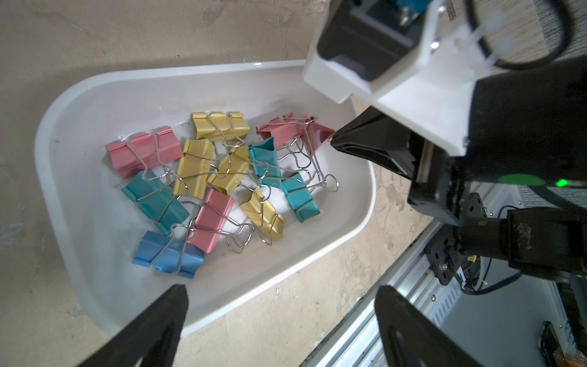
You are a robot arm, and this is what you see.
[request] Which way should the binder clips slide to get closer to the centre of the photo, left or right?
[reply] right
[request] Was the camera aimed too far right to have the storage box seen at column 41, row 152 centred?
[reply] yes
